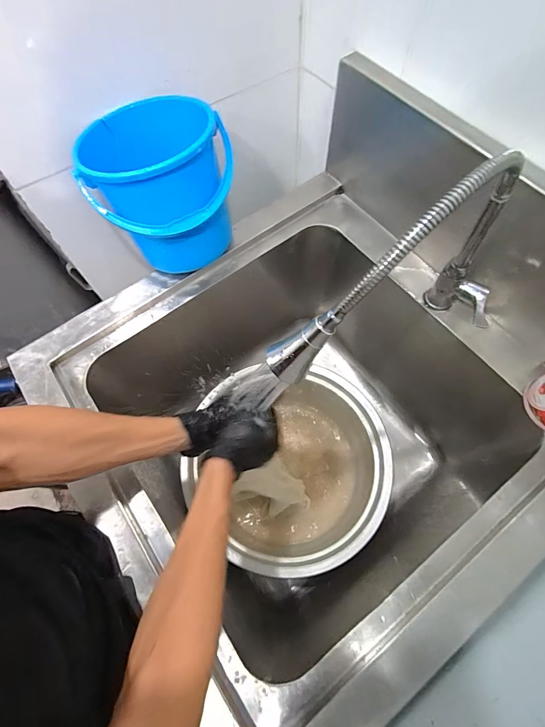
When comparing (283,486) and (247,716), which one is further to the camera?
(283,486)

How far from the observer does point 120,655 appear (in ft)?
0.928

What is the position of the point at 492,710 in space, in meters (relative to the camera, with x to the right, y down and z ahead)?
(0.190, 0.299, 0.292)

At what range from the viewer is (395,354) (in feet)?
2.492

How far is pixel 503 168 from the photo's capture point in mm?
294

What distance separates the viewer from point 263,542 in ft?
2.313

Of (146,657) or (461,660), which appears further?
(461,660)

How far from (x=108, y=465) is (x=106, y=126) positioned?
18.16 inches

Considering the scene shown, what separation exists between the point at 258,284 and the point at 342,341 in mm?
253

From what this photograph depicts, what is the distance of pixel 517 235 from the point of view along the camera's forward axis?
0.475 m

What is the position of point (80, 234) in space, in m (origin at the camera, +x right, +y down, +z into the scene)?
(-0.339, -0.226, 0.604)

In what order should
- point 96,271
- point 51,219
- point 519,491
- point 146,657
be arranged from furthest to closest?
1. point 96,271
2. point 51,219
3. point 519,491
4. point 146,657

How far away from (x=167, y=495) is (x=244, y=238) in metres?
0.457

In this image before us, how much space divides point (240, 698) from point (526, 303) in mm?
619

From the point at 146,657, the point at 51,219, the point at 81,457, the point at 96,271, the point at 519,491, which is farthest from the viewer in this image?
the point at 96,271

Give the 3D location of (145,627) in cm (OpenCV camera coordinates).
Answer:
(-11.3, 23.5, 29.8)

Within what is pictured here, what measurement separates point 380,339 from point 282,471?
359 mm

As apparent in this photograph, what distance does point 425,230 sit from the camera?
0.290 meters

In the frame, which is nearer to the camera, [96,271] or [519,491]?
[519,491]

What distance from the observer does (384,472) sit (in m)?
0.622

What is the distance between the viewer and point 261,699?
0.365 meters

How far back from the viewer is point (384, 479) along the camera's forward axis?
61.7 cm

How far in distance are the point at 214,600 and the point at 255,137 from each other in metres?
0.733
